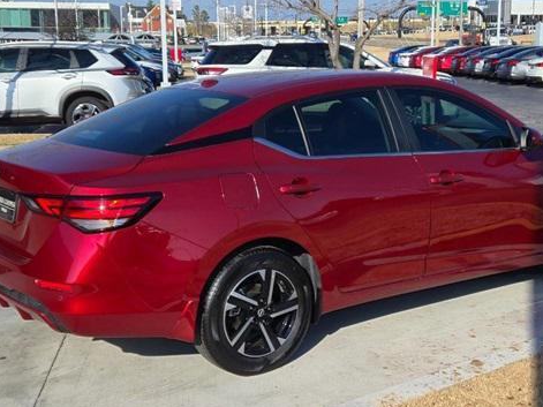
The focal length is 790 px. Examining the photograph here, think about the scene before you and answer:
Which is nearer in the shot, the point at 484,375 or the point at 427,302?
the point at 484,375

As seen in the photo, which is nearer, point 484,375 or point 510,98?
point 484,375

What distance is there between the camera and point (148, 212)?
3.91 metres

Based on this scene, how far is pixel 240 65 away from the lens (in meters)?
16.7

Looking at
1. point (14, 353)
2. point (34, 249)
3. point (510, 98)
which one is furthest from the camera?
point (510, 98)

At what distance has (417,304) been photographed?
18.0ft

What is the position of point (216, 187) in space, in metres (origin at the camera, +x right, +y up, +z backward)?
(-0.29, 0.08, -4.09)

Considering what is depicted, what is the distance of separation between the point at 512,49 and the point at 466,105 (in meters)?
35.1

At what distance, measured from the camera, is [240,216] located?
4.09 metres

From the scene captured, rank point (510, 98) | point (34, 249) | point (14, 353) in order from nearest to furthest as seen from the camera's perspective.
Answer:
point (34, 249), point (14, 353), point (510, 98)

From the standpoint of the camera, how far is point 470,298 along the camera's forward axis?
5626 millimetres

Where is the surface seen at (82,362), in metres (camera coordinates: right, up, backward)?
(-1.08, -0.91, -4.58)

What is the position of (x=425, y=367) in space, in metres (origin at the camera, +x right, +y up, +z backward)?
(0.87, -0.92, -4.40)

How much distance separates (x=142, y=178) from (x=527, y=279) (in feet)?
11.2

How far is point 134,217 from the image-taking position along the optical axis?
3879mm

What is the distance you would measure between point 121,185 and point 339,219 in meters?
1.26

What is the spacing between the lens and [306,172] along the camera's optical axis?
4391 millimetres

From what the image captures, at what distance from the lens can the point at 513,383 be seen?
159 inches

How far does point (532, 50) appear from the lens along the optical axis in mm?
35438

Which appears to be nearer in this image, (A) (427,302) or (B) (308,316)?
(B) (308,316)

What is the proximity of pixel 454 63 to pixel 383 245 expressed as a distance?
3953cm

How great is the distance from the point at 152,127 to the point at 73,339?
4.75ft

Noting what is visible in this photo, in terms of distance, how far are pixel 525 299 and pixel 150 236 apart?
9.77 ft
